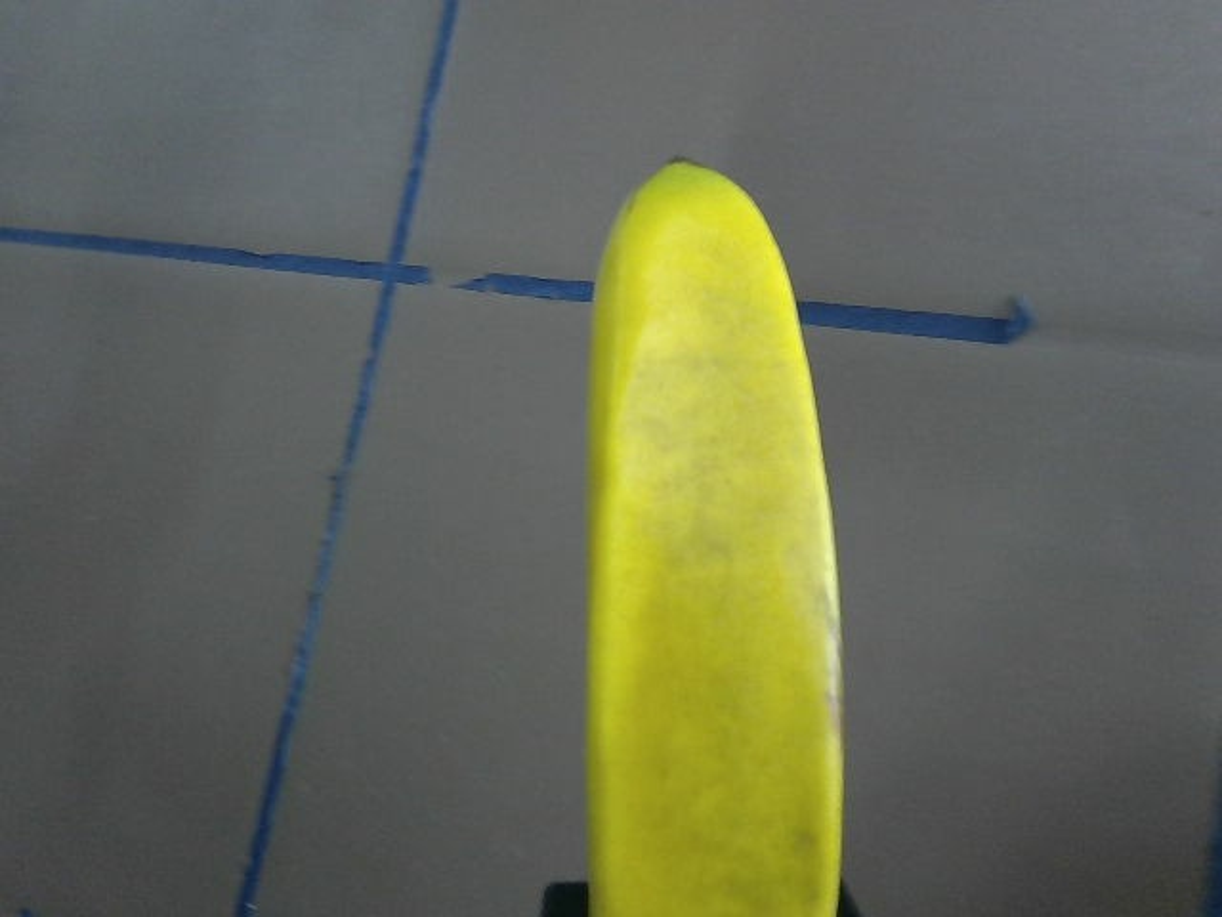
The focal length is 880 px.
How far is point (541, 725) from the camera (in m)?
0.403
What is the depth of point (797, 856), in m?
0.103
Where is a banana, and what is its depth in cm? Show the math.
Location: (715, 606)
Endpoints: (590, 538), (831, 538)
Span in the image = 831 - 590 = 241 px
Physical span ~ 3.2 cm
Distance from the camera = focal length * physical span / span in the image = 880 * 3.2 / 241 = 11.7 cm
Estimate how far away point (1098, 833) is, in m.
0.306
